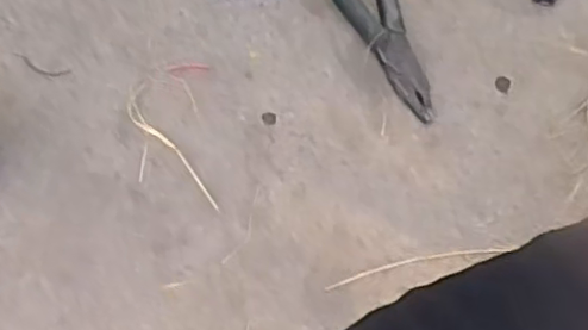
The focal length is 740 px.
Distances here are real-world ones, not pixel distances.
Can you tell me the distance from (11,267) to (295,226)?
0.700ft

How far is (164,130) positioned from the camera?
0.579 m

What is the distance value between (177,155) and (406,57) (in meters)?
0.194

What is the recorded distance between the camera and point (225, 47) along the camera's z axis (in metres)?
0.598

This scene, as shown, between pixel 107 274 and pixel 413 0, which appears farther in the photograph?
pixel 413 0

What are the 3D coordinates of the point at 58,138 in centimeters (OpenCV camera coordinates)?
(-18.3, -2.0, 57.4)

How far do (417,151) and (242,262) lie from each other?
15.9 centimetres

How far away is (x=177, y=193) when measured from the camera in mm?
573

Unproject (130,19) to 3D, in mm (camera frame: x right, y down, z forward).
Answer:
(-134, -119, 604)

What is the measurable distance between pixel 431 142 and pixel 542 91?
3.90 inches

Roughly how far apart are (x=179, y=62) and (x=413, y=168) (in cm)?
20.4

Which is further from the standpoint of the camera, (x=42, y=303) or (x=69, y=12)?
(x=69, y=12)

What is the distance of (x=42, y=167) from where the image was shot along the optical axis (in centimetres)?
56.9

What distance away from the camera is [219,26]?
602 mm

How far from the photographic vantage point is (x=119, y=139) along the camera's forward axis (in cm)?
57.4

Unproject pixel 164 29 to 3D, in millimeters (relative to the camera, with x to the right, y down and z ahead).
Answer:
(-105, -110, 601)

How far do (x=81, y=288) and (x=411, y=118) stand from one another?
28.2 cm

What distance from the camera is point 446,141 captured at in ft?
1.905

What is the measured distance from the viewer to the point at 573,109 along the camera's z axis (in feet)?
1.919

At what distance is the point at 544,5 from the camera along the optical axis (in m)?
0.609
